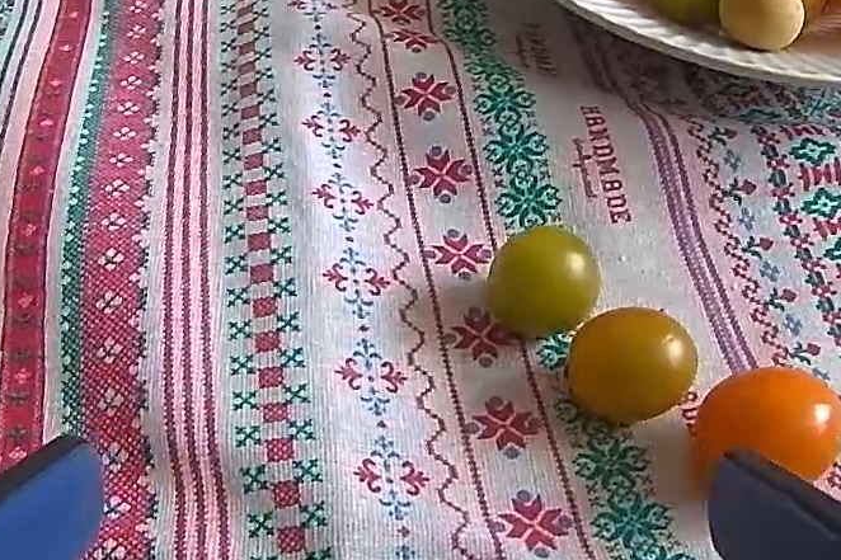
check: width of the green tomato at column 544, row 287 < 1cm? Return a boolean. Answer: false
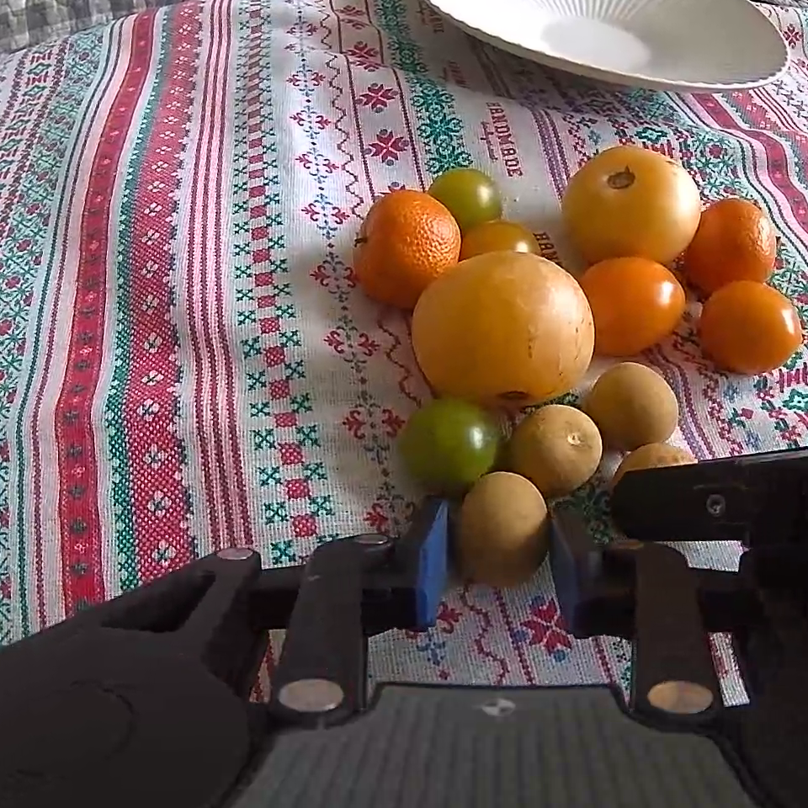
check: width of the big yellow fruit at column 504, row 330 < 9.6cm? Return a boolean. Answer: true
